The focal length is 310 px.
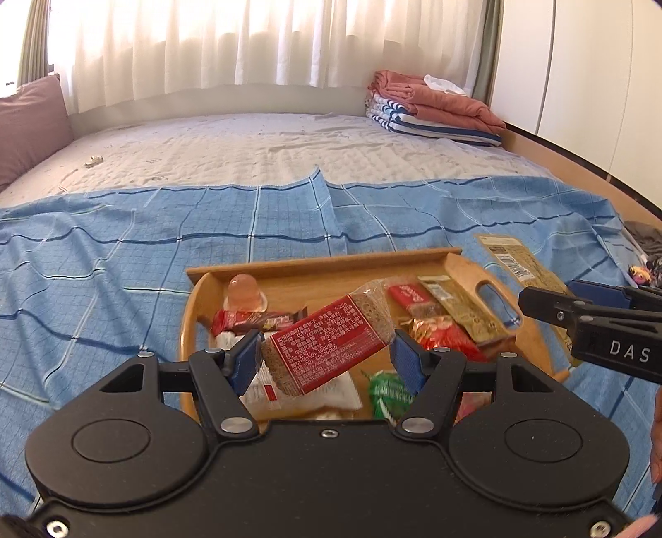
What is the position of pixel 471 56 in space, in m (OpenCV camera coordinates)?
(0.767, -1.108, 1.275)

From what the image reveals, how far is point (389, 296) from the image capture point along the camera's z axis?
351mm

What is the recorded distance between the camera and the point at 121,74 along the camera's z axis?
98.2cm

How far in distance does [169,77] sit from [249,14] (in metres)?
0.451

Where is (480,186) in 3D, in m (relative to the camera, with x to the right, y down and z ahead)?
(0.387, -0.190, 0.716)

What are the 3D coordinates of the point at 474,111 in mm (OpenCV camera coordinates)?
(609, -630, 1097)

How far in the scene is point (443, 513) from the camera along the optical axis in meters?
0.035

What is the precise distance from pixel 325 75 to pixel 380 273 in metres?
1.208

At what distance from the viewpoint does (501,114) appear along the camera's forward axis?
1207 millimetres

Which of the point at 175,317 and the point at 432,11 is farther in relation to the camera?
the point at 432,11

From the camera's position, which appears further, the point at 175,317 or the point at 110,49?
the point at 110,49

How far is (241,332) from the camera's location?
268 mm

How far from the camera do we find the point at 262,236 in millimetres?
418

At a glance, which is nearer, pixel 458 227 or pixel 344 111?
pixel 458 227

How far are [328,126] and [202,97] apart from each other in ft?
2.042

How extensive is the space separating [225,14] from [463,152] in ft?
3.792

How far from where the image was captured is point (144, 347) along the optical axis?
0.241m

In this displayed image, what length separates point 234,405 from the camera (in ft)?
0.222

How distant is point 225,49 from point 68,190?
931mm

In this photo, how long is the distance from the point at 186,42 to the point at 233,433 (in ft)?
4.952

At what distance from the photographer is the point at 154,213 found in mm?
440

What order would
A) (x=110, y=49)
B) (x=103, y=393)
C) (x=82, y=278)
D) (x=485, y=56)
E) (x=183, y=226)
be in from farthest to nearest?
(x=485, y=56), (x=110, y=49), (x=183, y=226), (x=82, y=278), (x=103, y=393)

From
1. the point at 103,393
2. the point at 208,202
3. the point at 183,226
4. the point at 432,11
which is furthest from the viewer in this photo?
the point at 432,11
